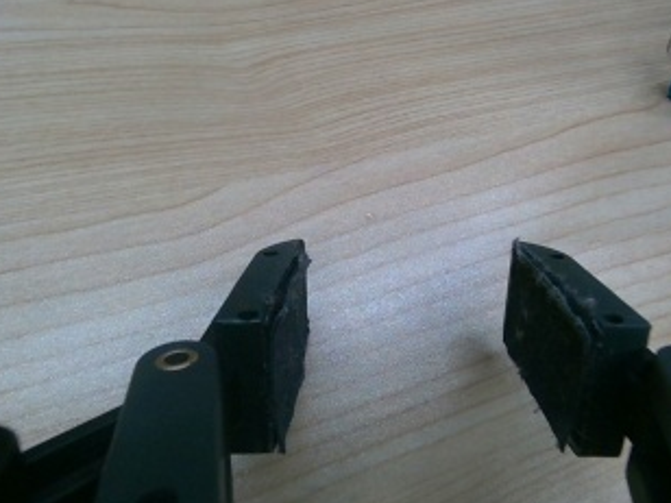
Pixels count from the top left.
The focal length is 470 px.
Along the viewing direction, how far away is pixel x=319, y=290, in cm? 11.5
Looking at this photo, what's the depth of pixel x=362, y=81, in cm? 15.7
How do pixel x=103, y=186 and pixel x=375, y=38 compare, which is closer to the camera? pixel x=103, y=186
Order pixel x=417, y=353 and pixel x=323, y=175 by distance to the camera: which is closest? pixel x=417, y=353
Looking at this photo, what's the depth of pixel x=364, y=162, in cm? 13.8
